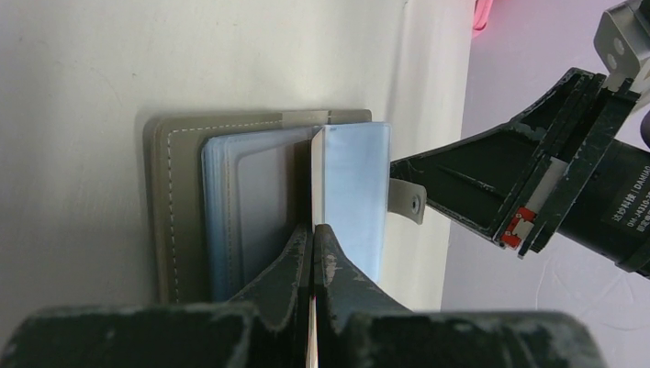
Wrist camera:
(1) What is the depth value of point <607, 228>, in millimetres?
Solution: 189
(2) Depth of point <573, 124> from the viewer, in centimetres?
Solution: 19.9
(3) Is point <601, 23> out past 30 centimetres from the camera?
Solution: Nope
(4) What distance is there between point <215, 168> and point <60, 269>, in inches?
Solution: 1.8
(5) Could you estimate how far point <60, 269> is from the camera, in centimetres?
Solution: 8.1
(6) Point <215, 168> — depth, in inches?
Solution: 4.5
